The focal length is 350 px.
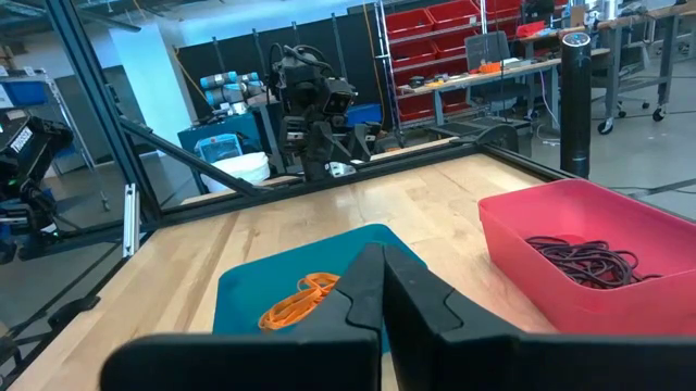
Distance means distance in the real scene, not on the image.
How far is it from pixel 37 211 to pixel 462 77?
3056 mm

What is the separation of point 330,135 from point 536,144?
317.6cm

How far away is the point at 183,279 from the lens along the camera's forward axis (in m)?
0.515

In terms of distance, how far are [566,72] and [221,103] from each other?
2363mm

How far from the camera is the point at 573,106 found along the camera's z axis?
164.7 centimetres

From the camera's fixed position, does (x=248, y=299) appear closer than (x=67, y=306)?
Yes

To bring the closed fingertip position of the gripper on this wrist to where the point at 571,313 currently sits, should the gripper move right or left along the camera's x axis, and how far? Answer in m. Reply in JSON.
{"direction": "right", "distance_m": 0.157}

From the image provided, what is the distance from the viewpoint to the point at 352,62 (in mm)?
3604

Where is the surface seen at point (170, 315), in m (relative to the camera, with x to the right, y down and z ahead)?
(-0.222, 0.145, 0.433)

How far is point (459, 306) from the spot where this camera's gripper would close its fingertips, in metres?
0.043

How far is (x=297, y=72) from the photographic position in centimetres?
57.9

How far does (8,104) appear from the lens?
11.290 ft

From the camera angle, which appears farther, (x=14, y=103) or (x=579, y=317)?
(x=14, y=103)

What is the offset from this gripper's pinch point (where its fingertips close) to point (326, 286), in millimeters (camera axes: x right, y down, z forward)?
(-35, 74, 261)

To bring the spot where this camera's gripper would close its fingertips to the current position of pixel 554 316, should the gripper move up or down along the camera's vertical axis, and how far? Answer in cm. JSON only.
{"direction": "down", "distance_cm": 8.1}

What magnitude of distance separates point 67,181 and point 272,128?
338.7 cm

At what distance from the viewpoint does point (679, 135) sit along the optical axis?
110.22 inches

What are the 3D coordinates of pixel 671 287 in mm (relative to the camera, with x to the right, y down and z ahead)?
(212, 59, 231)

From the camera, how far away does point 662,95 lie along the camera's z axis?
11.153 ft

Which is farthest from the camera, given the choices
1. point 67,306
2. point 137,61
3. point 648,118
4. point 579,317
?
point 137,61

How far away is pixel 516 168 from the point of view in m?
0.656

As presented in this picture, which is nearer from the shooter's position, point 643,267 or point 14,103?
point 643,267

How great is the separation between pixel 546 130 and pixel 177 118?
4170 millimetres

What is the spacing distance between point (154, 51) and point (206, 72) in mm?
890

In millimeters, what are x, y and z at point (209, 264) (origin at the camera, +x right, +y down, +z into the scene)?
(-216, 102, 542)

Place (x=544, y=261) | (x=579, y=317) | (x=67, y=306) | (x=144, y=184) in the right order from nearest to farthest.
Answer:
(x=579, y=317), (x=544, y=261), (x=67, y=306), (x=144, y=184)

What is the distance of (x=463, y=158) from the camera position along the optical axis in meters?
0.775
